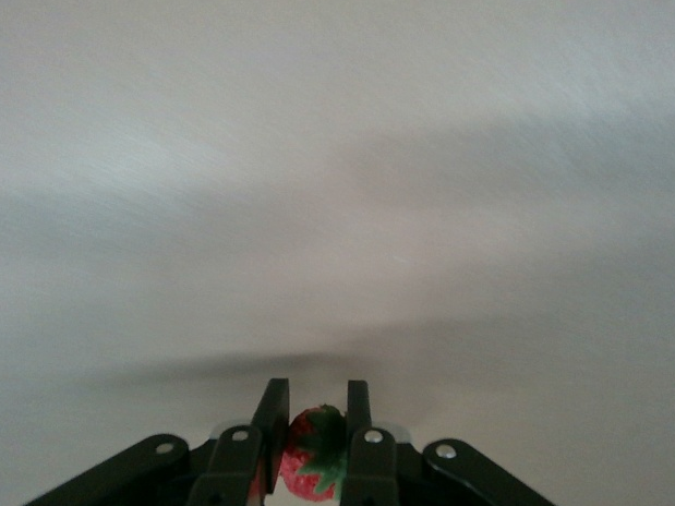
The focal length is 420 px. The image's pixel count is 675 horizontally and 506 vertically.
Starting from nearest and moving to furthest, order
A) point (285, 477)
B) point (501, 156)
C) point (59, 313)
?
point (285, 477) < point (501, 156) < point (59, 313)

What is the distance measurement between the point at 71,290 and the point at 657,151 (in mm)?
253

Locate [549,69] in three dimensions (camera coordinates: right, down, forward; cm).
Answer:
(8.0, -7.0, 15.9)

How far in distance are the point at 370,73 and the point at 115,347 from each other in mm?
165

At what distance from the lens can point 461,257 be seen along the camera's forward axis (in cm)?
17.6

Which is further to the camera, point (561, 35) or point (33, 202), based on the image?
point (33, 202)

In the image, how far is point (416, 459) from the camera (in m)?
0.114

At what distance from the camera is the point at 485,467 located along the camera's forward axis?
0.103m

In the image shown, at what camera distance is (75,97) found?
6.83 inches

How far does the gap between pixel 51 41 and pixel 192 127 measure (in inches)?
2.51

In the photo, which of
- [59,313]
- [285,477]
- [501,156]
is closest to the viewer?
[285,477]

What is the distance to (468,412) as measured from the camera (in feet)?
0.624

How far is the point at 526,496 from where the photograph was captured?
0.092m

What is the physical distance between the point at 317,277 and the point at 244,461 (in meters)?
0.090

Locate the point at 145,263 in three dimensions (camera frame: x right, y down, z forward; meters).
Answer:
(-0.084, 0.005, 0.186)

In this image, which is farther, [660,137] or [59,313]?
[59,313]

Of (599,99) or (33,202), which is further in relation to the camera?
(33,202)

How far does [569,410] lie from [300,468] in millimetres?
126

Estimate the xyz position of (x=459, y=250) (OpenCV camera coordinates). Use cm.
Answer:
(5.1, -0.1, 17.5)

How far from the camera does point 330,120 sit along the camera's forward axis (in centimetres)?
16.9

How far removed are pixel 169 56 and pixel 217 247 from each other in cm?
7.8

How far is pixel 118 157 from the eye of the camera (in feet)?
0.582

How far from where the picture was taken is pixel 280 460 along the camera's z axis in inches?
5.62
